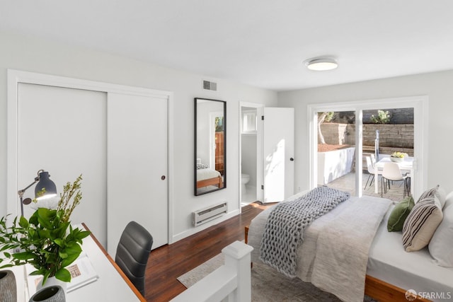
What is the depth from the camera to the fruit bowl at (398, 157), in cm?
386.6
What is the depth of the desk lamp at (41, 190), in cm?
147.0
